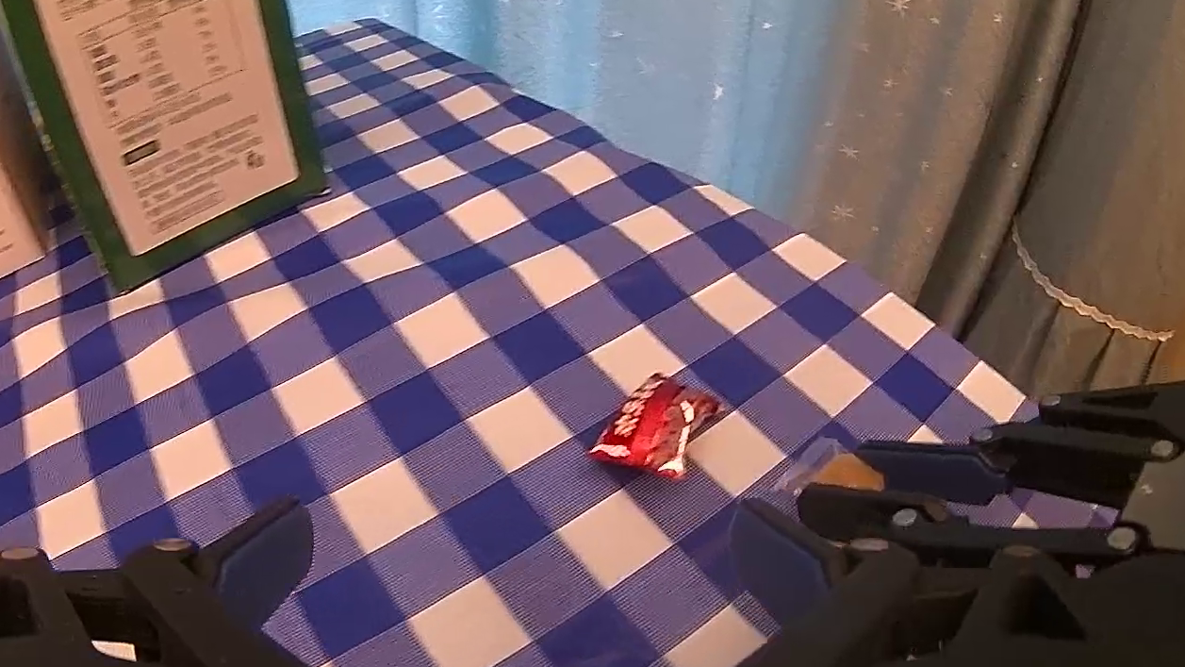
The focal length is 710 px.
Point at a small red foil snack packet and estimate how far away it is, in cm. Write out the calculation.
Position in the image: (648, 434)
Edges: (619, 409), (687, 445)
Size in the image = √((687 − 619)² + (445 − 409)²) = 77 px
Real size ≈ 2.7 cm
Depth = focal length × real size / size in the image = 710 × 2.7 / 77 = 24.9 cm
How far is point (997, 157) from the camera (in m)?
0.927
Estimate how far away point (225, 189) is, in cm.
31.8
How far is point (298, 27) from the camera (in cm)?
55.6
